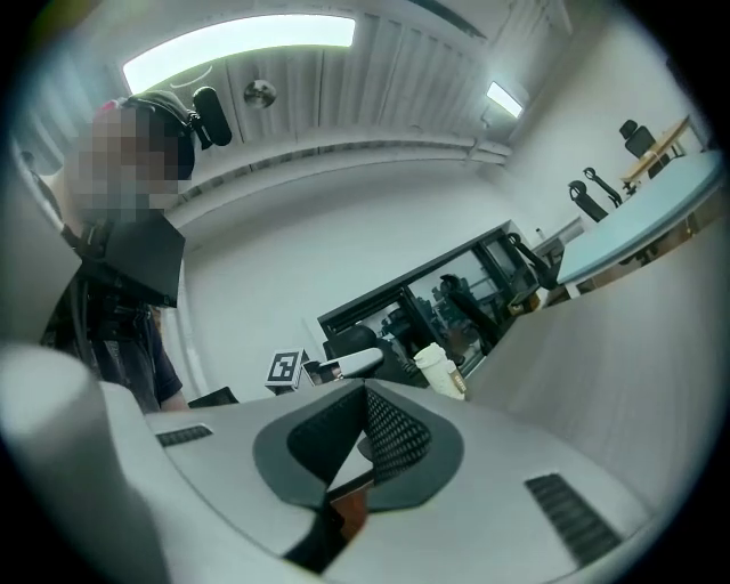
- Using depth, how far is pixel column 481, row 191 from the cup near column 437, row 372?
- 3.40 m
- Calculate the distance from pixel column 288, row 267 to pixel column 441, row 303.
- 1.61 m
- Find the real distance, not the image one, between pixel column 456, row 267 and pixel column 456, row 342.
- 0.96 m
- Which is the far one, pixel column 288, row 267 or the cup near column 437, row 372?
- pixel column 288, row 267
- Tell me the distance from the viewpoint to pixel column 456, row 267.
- 2.06 m
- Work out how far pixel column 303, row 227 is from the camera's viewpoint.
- 1.50 m
